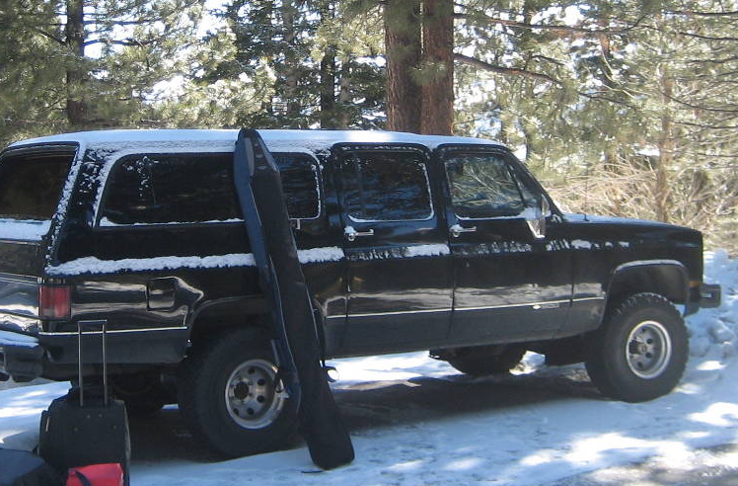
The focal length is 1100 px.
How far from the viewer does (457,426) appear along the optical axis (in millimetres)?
7679

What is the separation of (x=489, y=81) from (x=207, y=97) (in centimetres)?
645

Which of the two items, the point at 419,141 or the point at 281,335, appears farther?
the point at 419,141

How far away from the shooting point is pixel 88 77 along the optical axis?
23340 mm

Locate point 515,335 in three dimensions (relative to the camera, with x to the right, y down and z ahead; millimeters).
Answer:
(1026, 647, 7871)

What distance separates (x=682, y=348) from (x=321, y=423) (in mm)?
3444

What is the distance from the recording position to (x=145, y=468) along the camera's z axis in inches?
256

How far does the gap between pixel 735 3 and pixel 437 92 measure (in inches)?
312

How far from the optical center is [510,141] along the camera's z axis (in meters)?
24.3

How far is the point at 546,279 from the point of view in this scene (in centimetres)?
794

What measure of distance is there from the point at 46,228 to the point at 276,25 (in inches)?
1162

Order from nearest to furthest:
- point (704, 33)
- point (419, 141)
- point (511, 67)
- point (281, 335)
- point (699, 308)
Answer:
point (281, 335) < point (419, 141) < point (699, 308) < point (511, 67) < point (704, 33)

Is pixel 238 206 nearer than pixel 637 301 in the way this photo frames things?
Yes

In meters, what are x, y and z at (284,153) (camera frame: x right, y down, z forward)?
(-0.54, -0.57, 7.00)

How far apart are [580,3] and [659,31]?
57.7 inches

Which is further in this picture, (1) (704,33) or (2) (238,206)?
(1) (704,33)

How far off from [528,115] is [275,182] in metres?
11.4

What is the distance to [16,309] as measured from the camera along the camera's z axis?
626cm

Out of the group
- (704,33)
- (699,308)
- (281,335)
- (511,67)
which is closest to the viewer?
(281,335)

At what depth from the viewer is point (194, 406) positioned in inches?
252

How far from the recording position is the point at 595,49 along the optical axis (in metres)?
18.6

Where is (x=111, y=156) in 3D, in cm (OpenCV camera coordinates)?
(-150, -50, 633)

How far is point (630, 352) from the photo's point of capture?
8.51 metres
